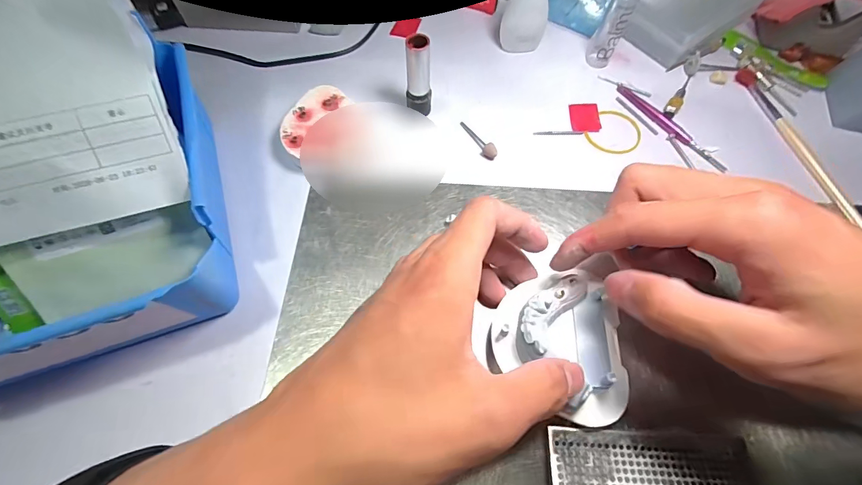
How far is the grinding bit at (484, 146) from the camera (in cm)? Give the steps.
Opposite edges: (459, 124), (497, 150)
Physical span ≈ 3.4 cm
Span in the image = sqrt((497 - 459)^2 + (150 - 124)^2) = 46 px
Focal length ≈ 390 px
Depth = focal length * physical span / span in the image = 390 * 3.4 / 46 = 28.8 cm
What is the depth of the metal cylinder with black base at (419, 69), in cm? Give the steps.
Opposite edges: (419, 32), (419, 112)
Physical span ≈ 5.6 cm
Span in the image = 112 - 32 = 80 px
Depth = focal length * physical span / span in the image = 390 * 5.6 / 80 = 27.3 cm
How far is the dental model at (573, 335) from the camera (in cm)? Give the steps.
Opposite edges: (576, 269), (576, 424)
Physical span ≈ 7.9 cm
Span in the image = 424 - 269 = 155 px
Depth = focal length * physical span / span in the image = 390 * 7.9 / 155 = 19.9 cm
